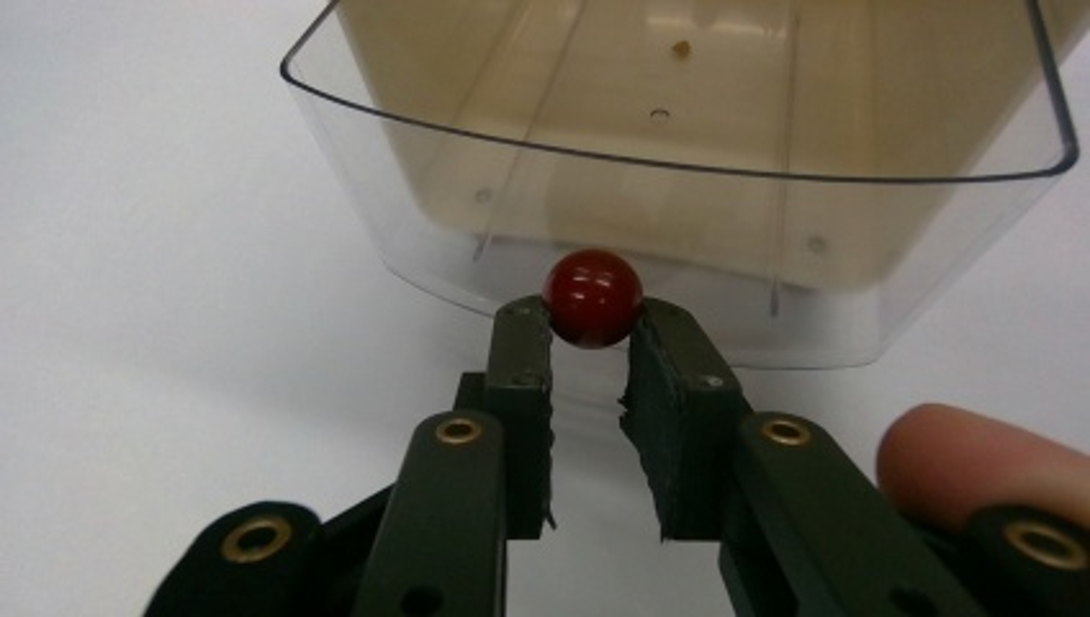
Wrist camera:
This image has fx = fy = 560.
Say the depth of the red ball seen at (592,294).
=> Roughly 97 mm
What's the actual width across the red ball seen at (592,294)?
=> Roughly 18 mm
